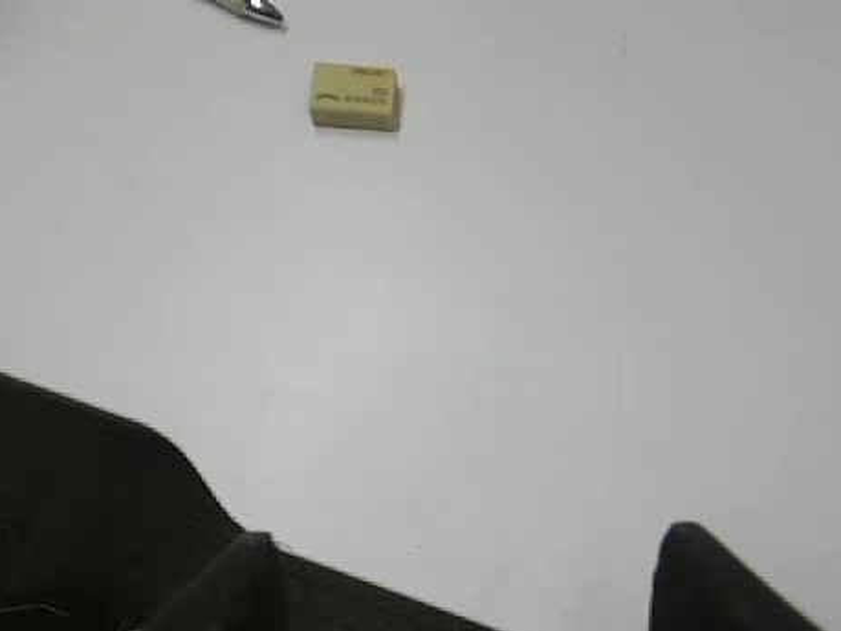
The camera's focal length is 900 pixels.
**Along the gripper's forward direction, how far do the fingertips have left to the small yellow rectangular eraser @ x=352, y=96?
A: 10 inches B: 7 inches**
A: 10 inches

**For alignment with the small yellow rectangular eraser @ x=352, y=96, is a rightward move of the end effector required?
A: Yes B: No**
B: No

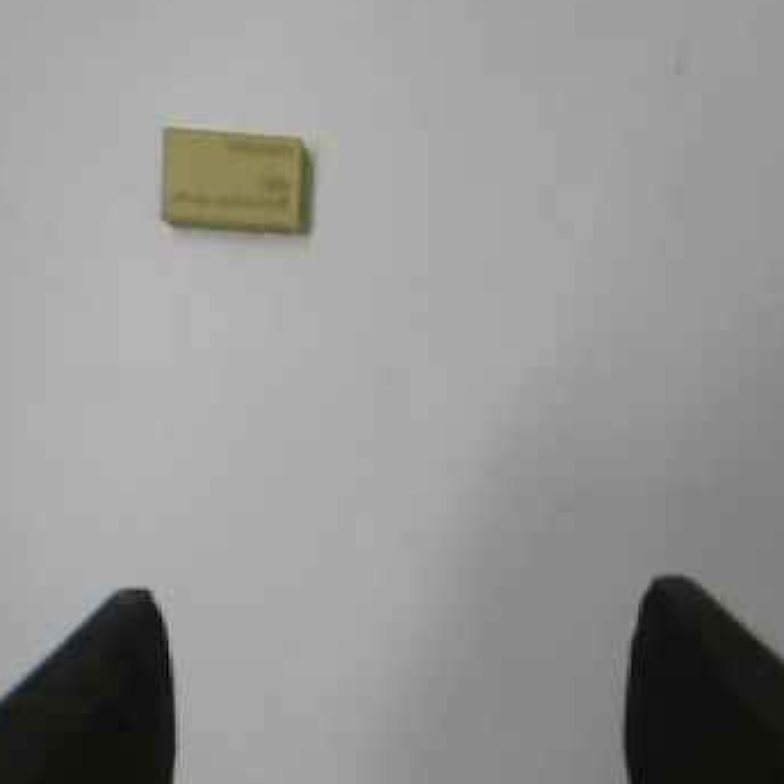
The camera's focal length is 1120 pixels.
**Along the gripper's forward direction, how far do the fingertips have left to the small yellow rectangular eraser @ x=224, y=181?
A: 9 inches B: 6 inches**
B: 6 inches

**For alignment with the small yellow rectangular eraser @ x=224, y=181, is a rightward move of the end effector required?
A: Yes B: No**
B: No

